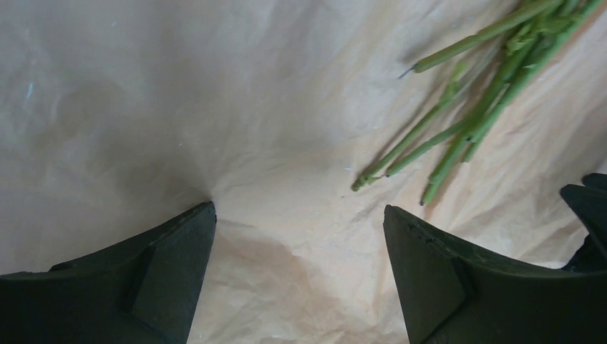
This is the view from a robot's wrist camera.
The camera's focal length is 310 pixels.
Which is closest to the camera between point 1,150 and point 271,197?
Point 1,150.
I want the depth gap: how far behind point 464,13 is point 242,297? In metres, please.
0.027m.
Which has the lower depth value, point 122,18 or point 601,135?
Point 122,18.
